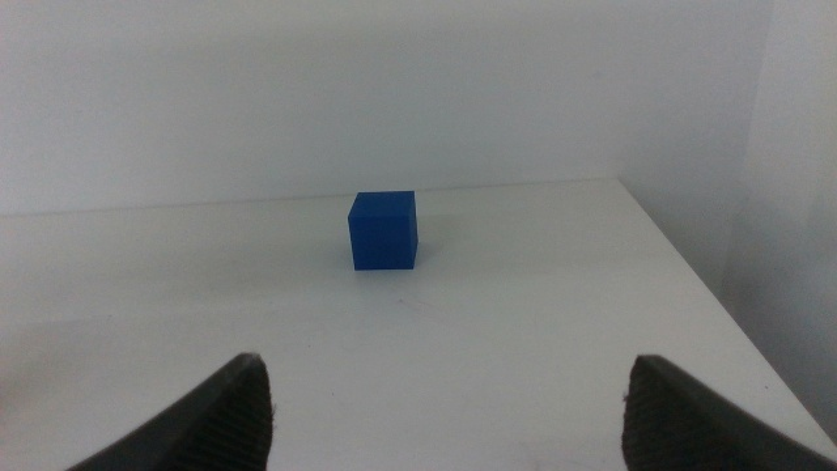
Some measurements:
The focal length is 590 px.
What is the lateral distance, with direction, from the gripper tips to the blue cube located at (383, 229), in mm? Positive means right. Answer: -34
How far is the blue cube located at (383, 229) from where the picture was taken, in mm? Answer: 475
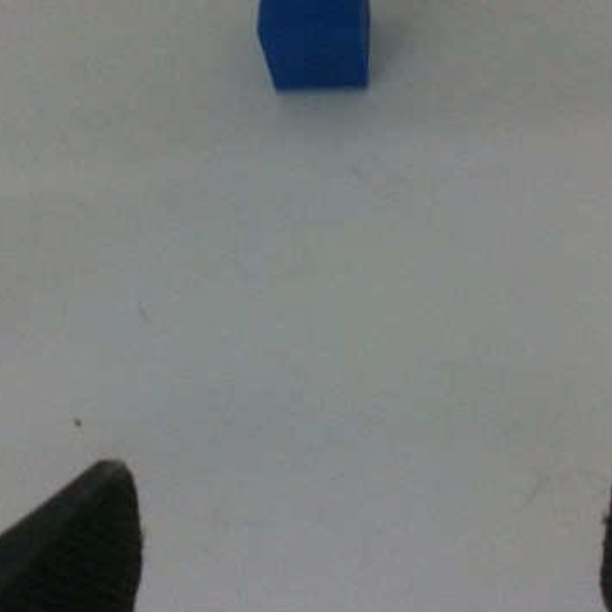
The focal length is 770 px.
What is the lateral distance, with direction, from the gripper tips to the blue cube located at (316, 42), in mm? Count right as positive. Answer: -14
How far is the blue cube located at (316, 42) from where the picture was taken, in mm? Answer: 373
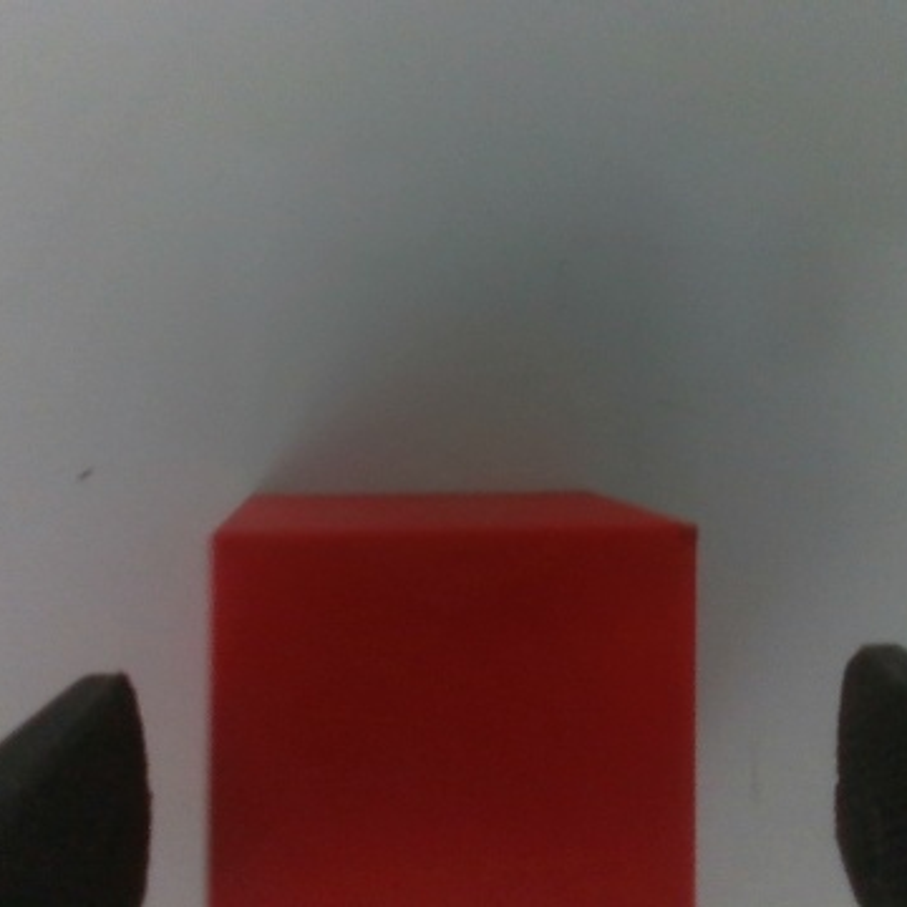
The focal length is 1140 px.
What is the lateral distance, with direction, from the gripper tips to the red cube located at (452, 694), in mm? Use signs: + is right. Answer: -6
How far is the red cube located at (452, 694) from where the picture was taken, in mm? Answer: 119
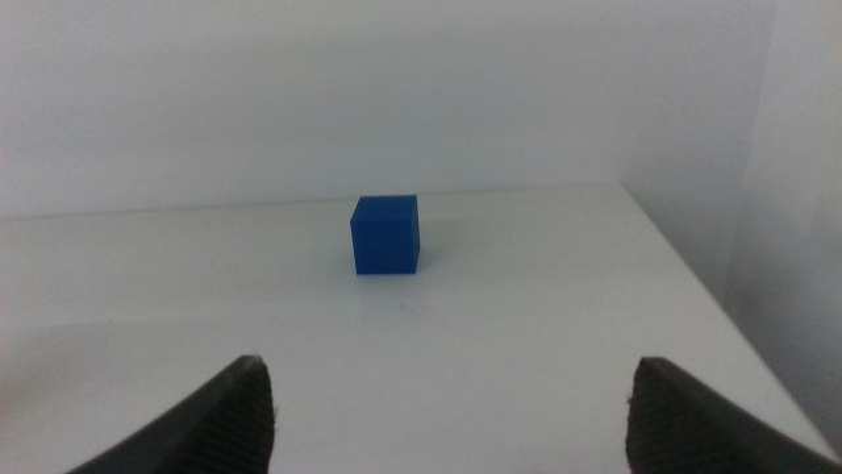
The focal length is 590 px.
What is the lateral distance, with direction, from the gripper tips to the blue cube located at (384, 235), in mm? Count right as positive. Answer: -35
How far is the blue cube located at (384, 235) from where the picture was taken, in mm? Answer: 476
